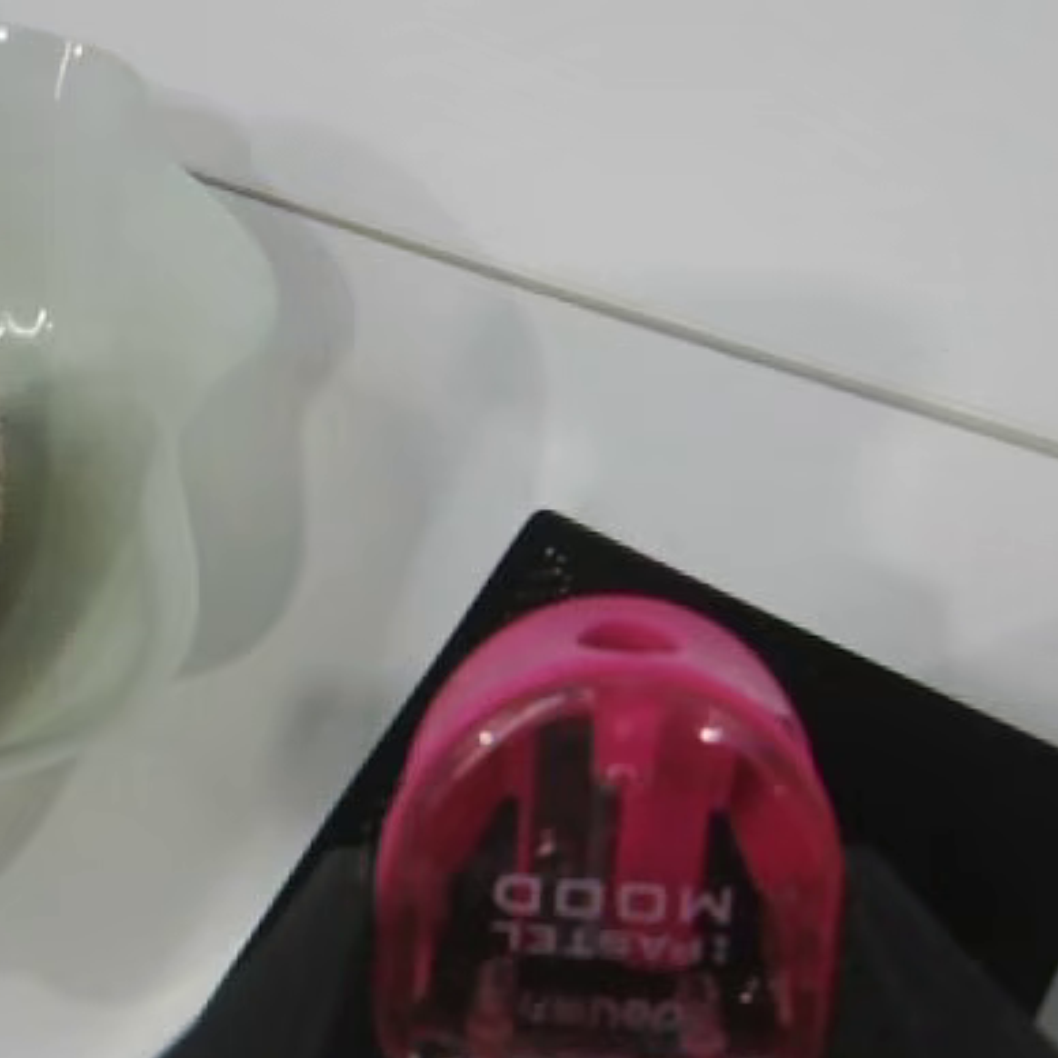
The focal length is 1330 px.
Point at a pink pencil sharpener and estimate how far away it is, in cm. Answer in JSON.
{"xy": [609, 860], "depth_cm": 9.9}
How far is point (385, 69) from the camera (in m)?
0.34
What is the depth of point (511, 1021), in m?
0.10
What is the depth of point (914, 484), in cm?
26.9
